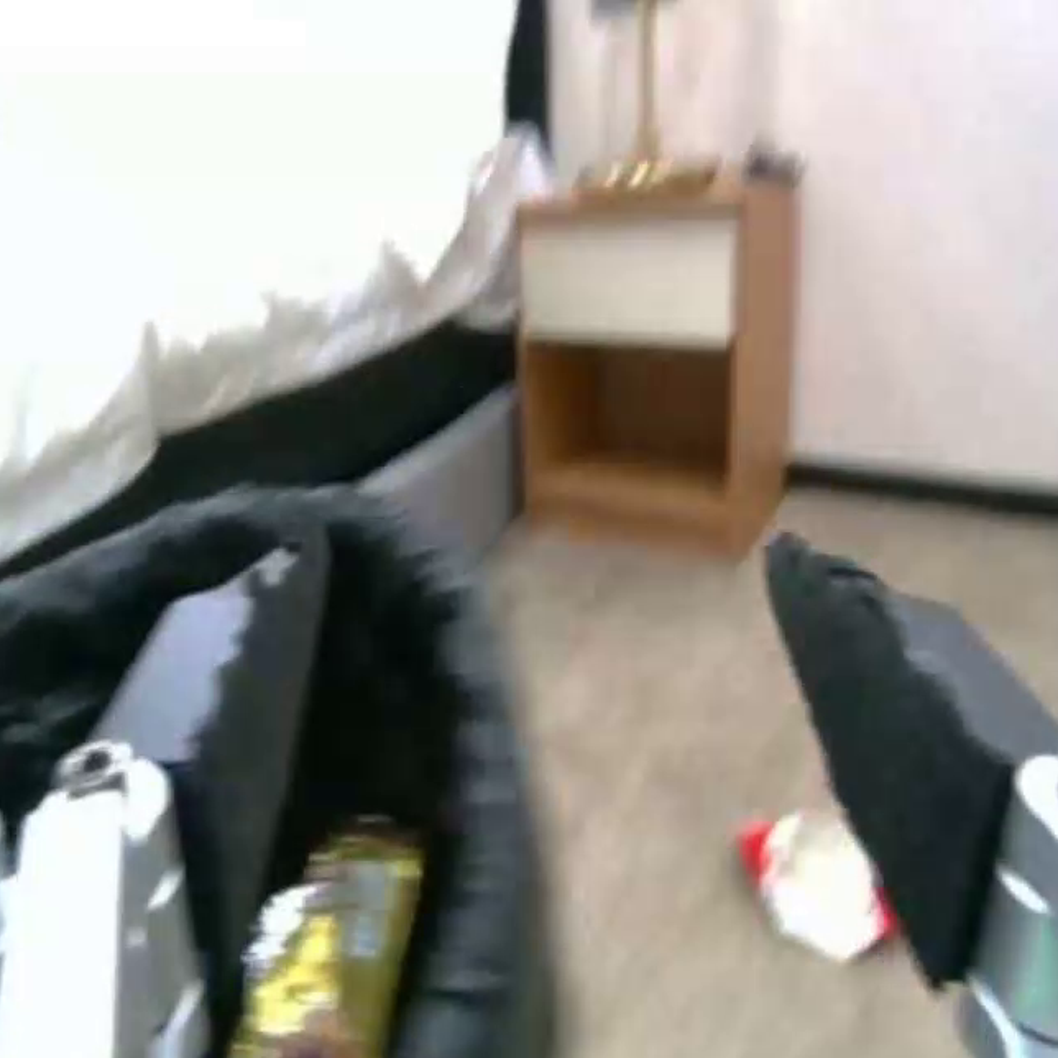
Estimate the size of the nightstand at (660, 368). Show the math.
Real span ≈ 47.5 cm
Opposite edges: (519, 368), (789, 368)
Apparent span = 789 − 519 = 270 px
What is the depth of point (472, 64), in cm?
144.5
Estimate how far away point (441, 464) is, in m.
1.26
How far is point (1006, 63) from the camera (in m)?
1.21
